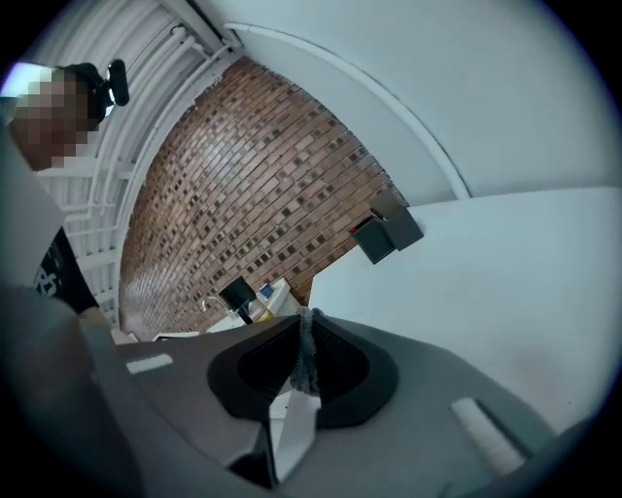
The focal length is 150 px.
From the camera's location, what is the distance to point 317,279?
66.3 cm

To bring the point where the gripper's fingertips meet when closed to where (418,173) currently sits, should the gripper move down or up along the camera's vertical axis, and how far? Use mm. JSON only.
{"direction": "up", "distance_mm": 318}

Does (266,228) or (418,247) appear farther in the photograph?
(266,228)

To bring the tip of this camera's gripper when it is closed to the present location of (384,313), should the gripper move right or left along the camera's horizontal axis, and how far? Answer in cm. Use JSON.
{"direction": "right", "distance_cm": 14.2}

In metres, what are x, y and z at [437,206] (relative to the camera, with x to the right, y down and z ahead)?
(0.426, -0.124, 0.386)

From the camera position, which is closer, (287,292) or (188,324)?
(287,292)

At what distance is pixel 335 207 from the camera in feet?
2.442

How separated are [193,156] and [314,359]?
129.9 centimetres

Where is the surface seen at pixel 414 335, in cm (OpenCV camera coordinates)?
(14.4, 12.4, 15.6)

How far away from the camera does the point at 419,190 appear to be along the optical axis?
1.661 feet

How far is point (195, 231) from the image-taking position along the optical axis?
2.928 feet

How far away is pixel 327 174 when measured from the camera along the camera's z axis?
71.8 cm

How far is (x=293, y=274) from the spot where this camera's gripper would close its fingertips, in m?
0.756

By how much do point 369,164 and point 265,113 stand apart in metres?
0.685

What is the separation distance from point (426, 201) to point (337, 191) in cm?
41.9

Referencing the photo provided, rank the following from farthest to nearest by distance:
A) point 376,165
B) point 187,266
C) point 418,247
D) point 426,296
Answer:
point 187,266 > point 376,165 > point 418,247 > point 426,296

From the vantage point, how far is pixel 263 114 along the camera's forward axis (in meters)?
0.689

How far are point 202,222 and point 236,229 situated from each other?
291mm

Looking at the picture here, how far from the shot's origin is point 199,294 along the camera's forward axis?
99.9 centimetres

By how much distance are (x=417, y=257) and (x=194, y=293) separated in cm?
144.8

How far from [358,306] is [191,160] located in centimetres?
130.1

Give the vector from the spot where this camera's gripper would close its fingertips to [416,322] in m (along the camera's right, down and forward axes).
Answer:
(0.162, 0.060, 0.063)

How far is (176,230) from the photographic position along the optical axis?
0.922 metres

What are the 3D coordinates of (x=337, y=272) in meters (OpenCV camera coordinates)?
(0.113, 0.113, 0.565)

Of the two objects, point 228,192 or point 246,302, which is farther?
point 228,192

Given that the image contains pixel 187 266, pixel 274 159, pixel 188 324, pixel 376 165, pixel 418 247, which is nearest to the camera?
pixel 418 247

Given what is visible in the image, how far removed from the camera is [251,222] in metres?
0.824
